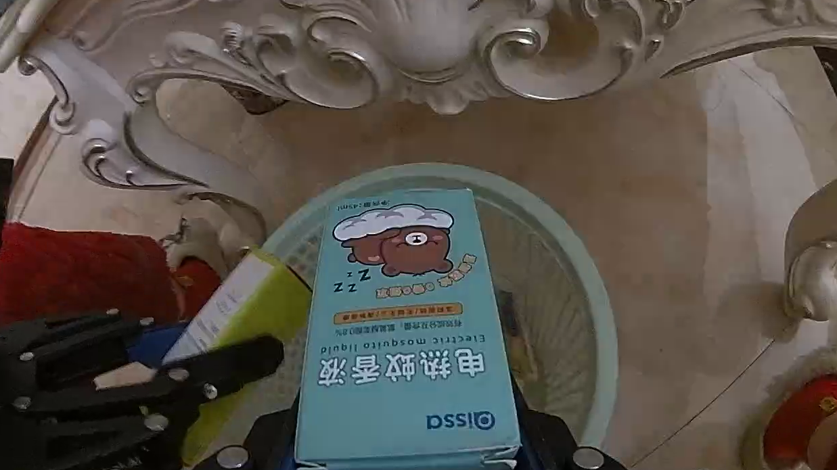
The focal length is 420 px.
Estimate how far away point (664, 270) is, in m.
0.398
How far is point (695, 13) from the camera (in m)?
0.122
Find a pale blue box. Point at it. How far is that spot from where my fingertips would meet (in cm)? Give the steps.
Where the fingertips would meet: pixel (414, 387), depth ≈ 12.9 cm
Pale blue box: pixel (407, 343), depth ≈ 9.0 cm
Forward = object depth - fingertip depth = 9.0 - 12.9 = -3.9 cm
Right of the fingertips ≈ -0.2 cm
Down from the fingertips ≈ -2.1 cm
Straight-line distance = sqrt(forward^2 + right^2 + down^2) = sqrt((-3.9)^2 + (-0.2)^2 + (-2.1)^2) = 4.4 cm
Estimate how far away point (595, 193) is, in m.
0.459
